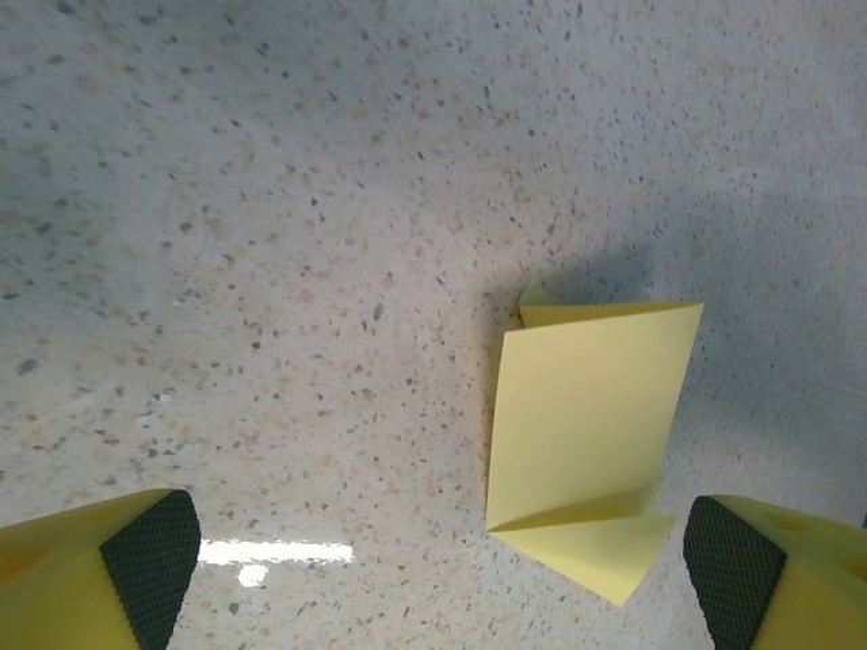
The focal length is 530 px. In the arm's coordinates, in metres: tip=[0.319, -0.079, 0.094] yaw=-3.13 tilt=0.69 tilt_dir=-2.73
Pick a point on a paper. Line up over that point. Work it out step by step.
Paper: pixel (591, 375)
Going straight down, the gripper lands at: (271, 388)
Offset right in the image ≈ 0.124 m
Offset up in the image ≈ -0.014 m, after correcting for the viewing angle (in raw pixels, the point is above the landing spot)
Image right, in the arm's axes = (cos(yaw), sin(yaw)) = (cos(-3.13), sin(-3.13)) = (-1.000, -0.012)
Image up, in the arm's axes = (-sin(yaw), cos(yaw)) = (0.012, -1.000)
Move = offset right × image right + offset up × image up = 0.124 × (-1.000, -0.012) + (-0.014) × (0.012, -1.000) = (-0.124, 0.013) m
Target = tip + move = (0.319, -0.079) + (-0.124, 0.013) = (0.195, -0.066) m
Distance to move = √((-0.124)² + 0.013²) = 0.125 m
Already lined up (within 0.02 m)? 0.125 ≥ 0.02, so no
